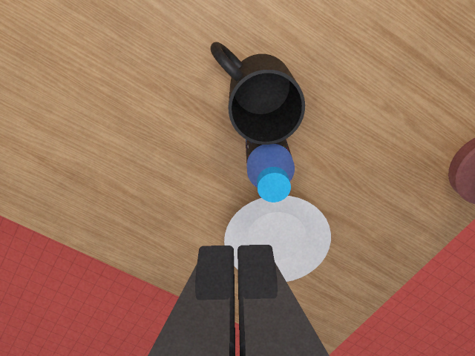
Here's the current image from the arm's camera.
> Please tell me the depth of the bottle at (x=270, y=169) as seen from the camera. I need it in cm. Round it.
34 centimetres
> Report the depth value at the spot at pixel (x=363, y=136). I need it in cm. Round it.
45 centimetres
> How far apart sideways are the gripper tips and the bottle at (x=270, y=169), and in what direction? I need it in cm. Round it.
3 centimetres to the right
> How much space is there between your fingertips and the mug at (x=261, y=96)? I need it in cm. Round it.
35 centimetres
